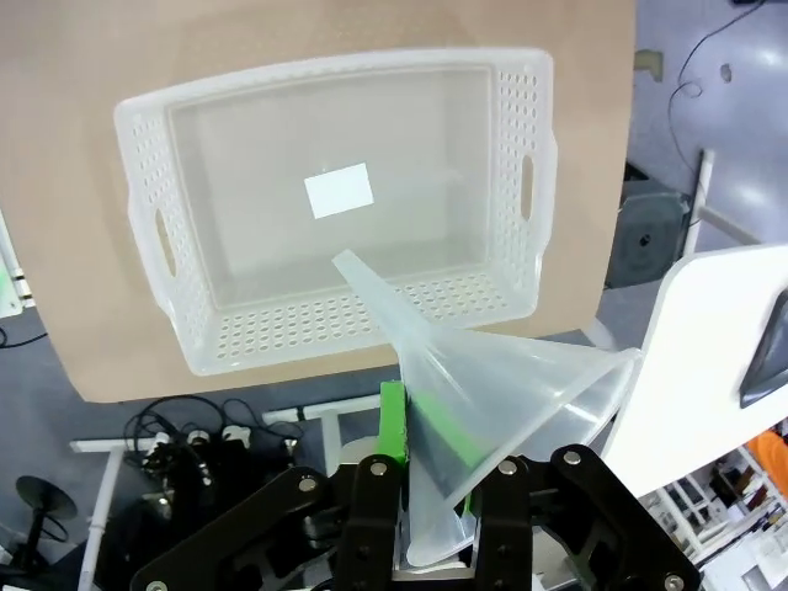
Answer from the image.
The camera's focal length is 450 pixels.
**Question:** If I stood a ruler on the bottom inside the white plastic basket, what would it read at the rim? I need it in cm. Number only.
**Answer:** 7.3

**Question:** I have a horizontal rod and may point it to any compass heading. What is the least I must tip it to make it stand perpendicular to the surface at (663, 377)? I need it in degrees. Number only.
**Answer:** 88

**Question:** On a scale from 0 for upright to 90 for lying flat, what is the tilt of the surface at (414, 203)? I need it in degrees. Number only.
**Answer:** 89

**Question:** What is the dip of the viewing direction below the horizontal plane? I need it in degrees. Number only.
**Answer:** 58

